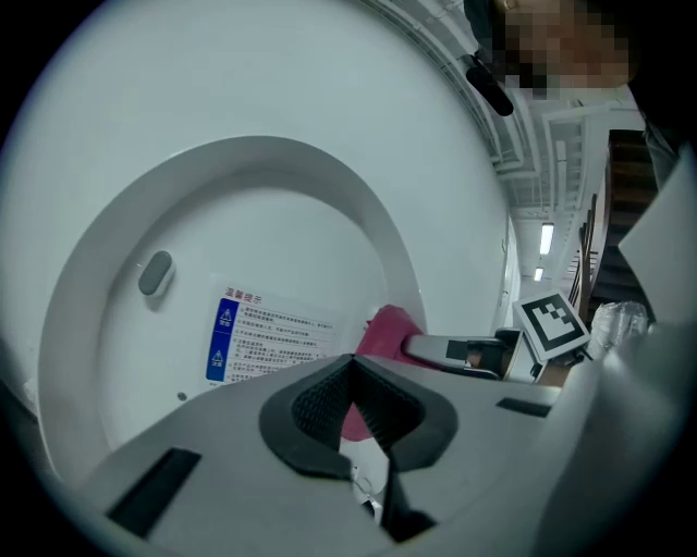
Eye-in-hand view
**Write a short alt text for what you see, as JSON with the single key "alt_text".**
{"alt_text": "Fisheye view past a gripper's jaws toward a white surface with a round recess, a printed notice and a pink object"}

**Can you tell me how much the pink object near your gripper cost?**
No, its price can't be seen.

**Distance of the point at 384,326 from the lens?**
~18.9 cm.

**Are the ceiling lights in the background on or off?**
The ceiling lights are on.

